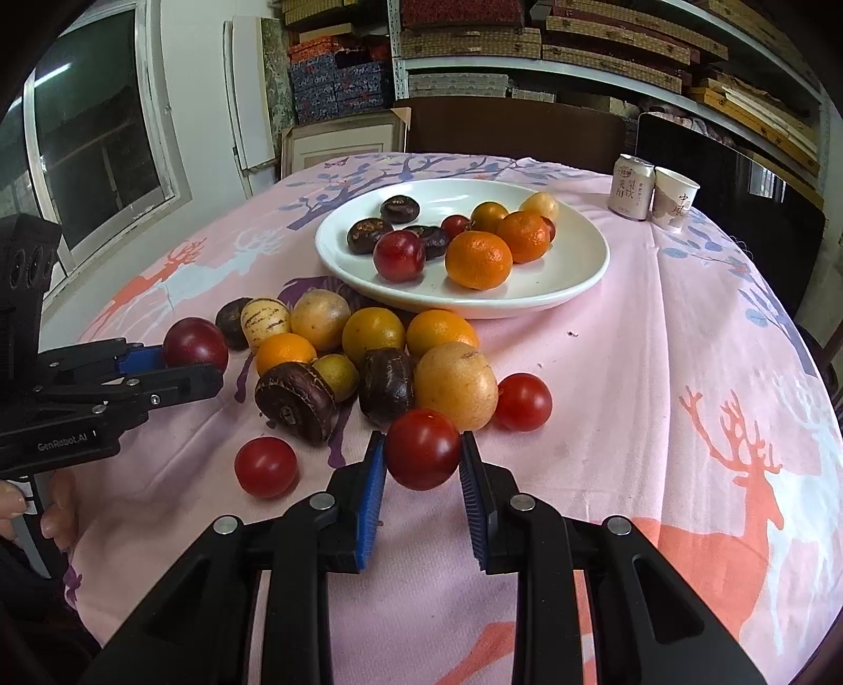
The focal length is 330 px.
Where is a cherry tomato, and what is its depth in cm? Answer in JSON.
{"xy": [525, 403], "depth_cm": 14.6}
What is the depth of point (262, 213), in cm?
41.5
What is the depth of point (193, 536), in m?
0.12
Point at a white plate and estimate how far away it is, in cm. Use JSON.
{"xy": [575, 262], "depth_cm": 24.8}
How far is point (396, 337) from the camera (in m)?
0.18
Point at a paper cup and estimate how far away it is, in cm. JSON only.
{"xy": [674, 193], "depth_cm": 30.0}
